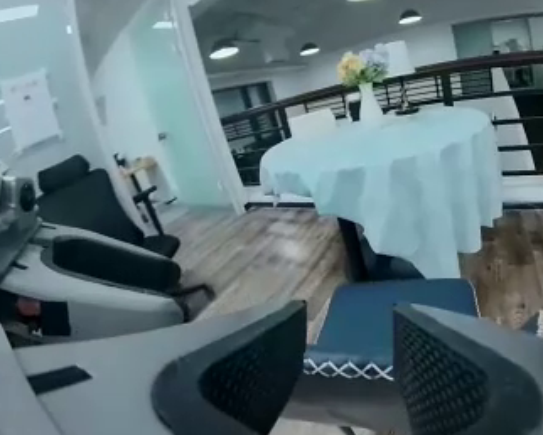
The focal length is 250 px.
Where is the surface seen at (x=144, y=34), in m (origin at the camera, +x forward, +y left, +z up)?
(2.294, 1.470, 1.834)

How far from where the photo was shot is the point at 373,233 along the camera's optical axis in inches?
27.06

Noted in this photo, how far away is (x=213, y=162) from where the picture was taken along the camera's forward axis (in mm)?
2538

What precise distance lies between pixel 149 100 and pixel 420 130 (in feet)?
9.754

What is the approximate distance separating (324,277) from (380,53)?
3.863ft

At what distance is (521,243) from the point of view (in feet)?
3.072

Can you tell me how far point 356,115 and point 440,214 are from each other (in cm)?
86.5

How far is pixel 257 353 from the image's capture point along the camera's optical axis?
0.269ft

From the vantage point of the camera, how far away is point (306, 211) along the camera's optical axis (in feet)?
7.383

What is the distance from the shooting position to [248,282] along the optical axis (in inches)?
65.72

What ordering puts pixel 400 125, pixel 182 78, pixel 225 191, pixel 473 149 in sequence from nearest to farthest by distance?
pixel 473 149 < pixel 400 125 < pixel 182 78 < pixel 225 191

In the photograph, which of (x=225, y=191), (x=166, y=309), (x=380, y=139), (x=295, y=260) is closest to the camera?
(x=166, y=309)

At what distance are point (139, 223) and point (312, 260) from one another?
4.036 feet

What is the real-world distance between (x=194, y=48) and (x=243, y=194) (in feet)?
4.955

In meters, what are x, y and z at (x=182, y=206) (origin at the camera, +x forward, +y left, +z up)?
(3.382, 1.148, 0.125)

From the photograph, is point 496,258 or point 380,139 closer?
point 380,139

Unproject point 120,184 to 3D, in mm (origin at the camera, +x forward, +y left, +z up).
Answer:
(1745, 1058, 198)

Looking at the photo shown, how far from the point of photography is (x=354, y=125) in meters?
1.139

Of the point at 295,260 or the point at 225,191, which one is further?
the point at 225,191

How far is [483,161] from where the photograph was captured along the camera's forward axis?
0.595 metres

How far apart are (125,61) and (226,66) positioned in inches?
85.40

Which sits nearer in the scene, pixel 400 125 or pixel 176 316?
pixel 176 316

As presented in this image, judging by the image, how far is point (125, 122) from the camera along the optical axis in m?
3.399
